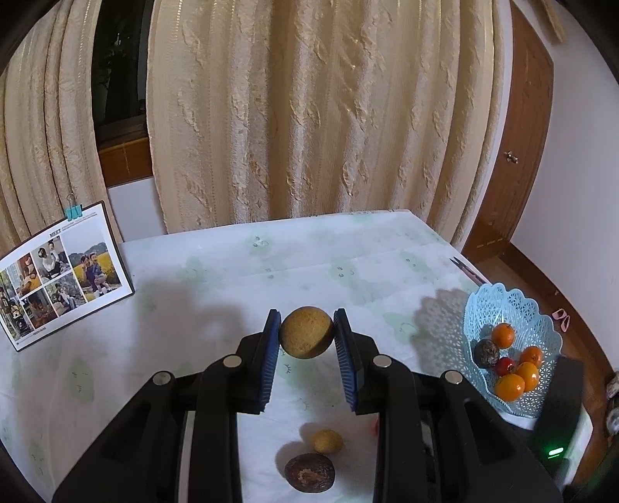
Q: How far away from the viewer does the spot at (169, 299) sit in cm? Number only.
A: 28.5
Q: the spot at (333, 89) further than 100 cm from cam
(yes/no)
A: no
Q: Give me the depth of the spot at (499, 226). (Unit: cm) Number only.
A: 149.2
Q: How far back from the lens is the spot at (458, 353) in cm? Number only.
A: 24.7
